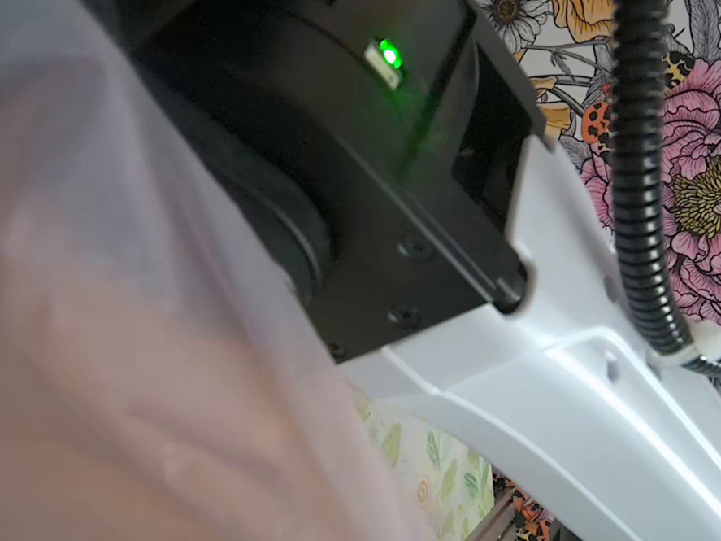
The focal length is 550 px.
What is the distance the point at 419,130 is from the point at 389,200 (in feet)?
0.051

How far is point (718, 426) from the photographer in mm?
142

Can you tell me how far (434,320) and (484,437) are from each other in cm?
4.4

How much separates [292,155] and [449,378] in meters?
0.055

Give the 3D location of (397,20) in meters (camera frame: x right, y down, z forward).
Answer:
(0.007, -0.042, 0.100)

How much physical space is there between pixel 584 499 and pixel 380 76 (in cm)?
11.4

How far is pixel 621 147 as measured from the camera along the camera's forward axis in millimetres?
105

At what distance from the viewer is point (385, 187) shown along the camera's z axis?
3.42 inches

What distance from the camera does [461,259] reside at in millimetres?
94

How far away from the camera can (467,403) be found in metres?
0.119

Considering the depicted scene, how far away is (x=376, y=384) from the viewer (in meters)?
0.121

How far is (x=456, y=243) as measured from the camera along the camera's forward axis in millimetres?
93

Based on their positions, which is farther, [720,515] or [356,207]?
[720,515]

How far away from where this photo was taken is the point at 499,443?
0.428 ft

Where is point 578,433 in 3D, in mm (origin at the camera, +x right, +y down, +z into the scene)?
(51, 35, 120)

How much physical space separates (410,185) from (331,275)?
0.022m

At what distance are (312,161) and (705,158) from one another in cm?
72.7

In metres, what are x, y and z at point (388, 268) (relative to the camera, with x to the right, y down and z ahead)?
(0.005, 0.000, 0.097)

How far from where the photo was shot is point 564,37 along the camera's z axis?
0.748m
